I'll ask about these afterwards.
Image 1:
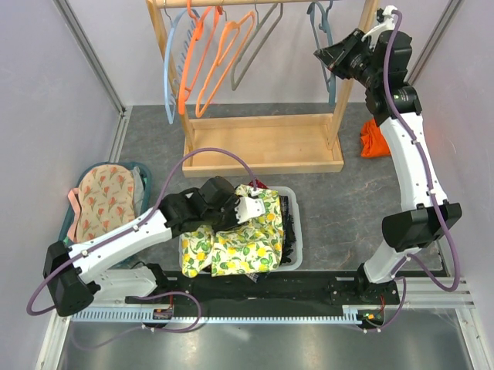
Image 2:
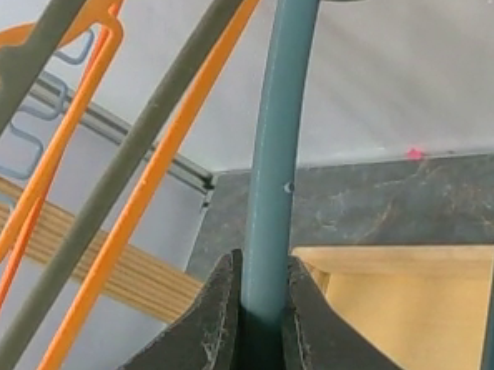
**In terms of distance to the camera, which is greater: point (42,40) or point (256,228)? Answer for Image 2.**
I think point (42,40).

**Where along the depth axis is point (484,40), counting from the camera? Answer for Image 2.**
It's roughly 53.2cm from the lens.

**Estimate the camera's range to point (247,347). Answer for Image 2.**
Point (247,347) sits about 10.6cm away.

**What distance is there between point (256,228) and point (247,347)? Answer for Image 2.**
Around 2.0cm, point to point.

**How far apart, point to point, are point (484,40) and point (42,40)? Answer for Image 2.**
approx 39.4cm

